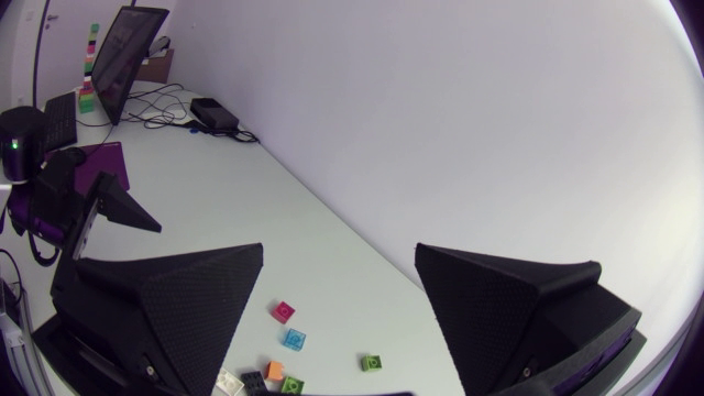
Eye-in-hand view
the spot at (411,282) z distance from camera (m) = 0.668
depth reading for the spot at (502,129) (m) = 0.487
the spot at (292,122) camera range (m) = 0.839
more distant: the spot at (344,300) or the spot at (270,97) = spot at (270,97)
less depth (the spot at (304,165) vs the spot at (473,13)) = spot at (473,13)
